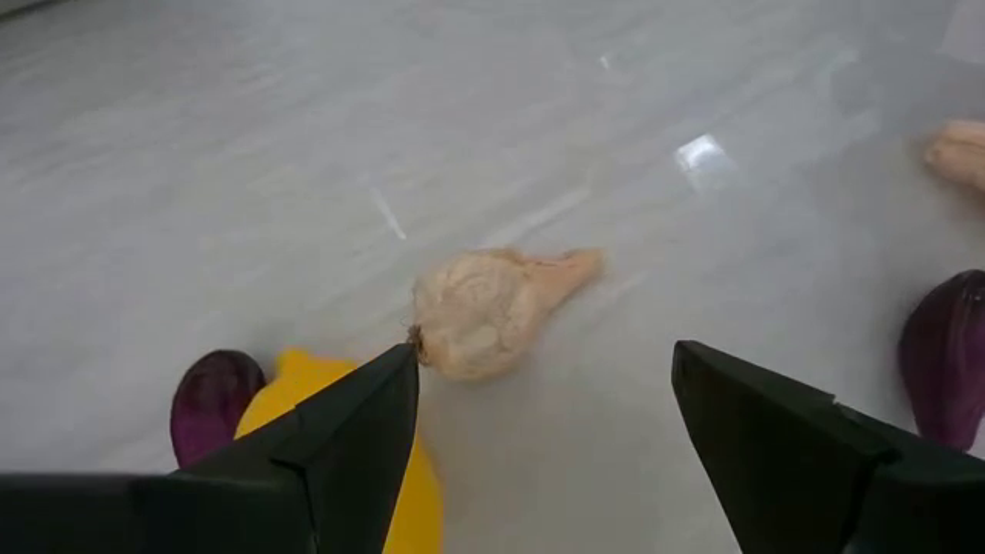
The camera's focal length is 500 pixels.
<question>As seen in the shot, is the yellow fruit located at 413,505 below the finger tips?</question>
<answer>Yes.</answer>
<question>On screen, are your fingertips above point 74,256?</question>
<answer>No.</answer>
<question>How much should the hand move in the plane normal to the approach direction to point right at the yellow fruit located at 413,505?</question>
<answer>Aligning the claw with the yellow fruit located at 413,505 in the tool frame takes 0.033 m left and 0.048 m down.</answer>
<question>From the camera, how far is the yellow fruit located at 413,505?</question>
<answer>The depth is 0.136 m.</answer>
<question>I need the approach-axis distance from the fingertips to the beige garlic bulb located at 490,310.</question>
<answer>It's 0.037 m.</answer>
